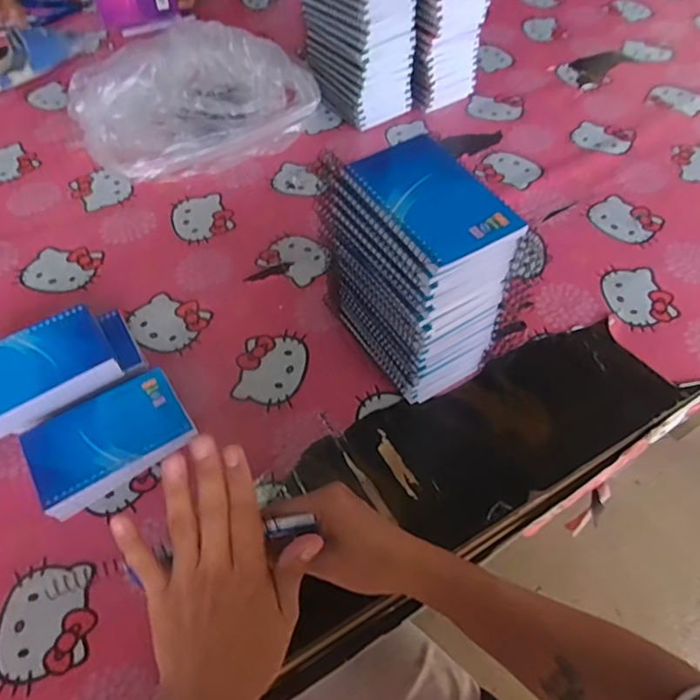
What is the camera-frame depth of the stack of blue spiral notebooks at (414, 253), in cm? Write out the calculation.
Edge pixels: (336, 174), (487, 351)
True size across the view ≈ 20.9 cm
Size in pixels = √((487 - 336)² + (351 - 174)²) = 233 px
Focal length ≈ 550 px
Depth = focal length × true size / size in pixels = 550 × 20.9 / 233 = 49.3 cm
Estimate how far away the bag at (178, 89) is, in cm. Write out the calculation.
Edge pixels: (67, 99), (320, 99)
True size across the view ≈ 34.1 cm
Size in pixels = 320 - 67 = 253 px
Depth = focal length × true size / size in pixels = 550 × 34.1 / 253 = 74.1 cm
